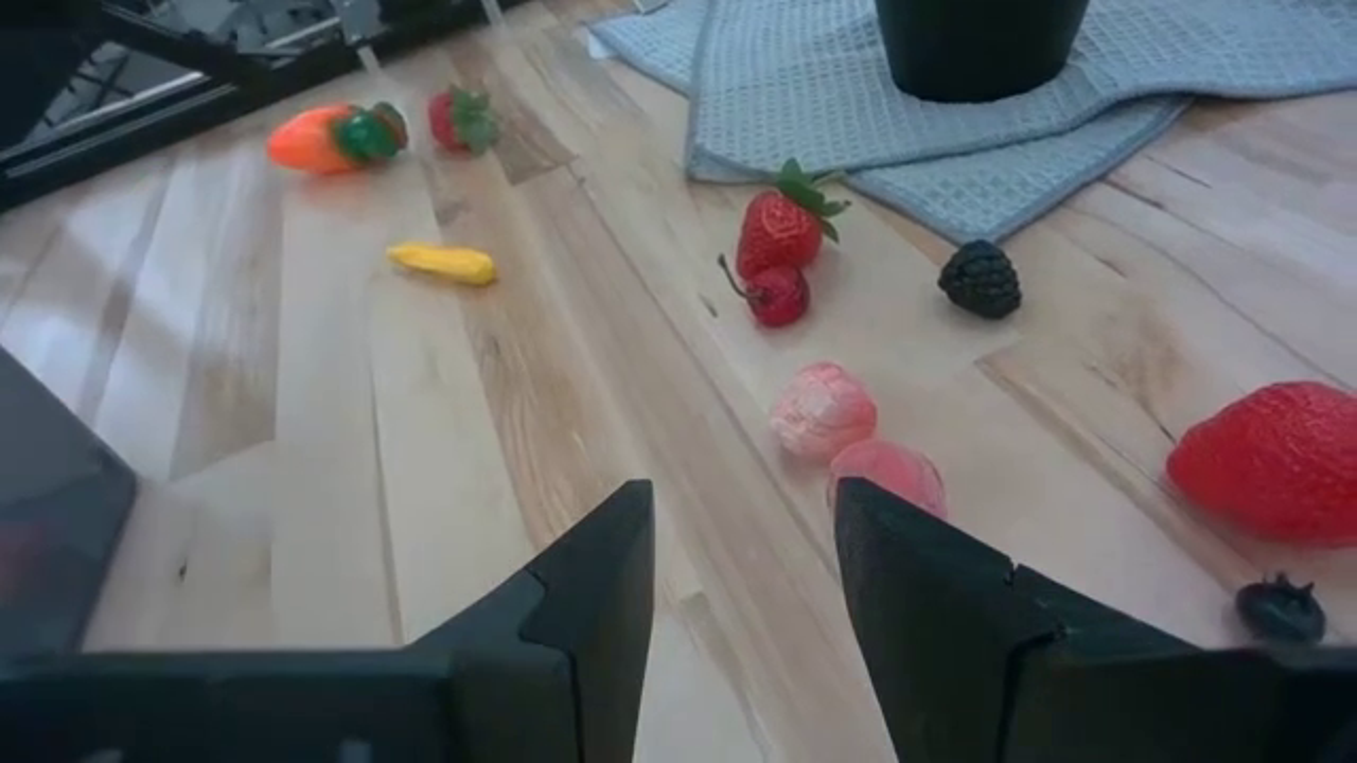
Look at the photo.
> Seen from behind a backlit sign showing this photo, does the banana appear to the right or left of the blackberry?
right
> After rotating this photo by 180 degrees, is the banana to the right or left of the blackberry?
right
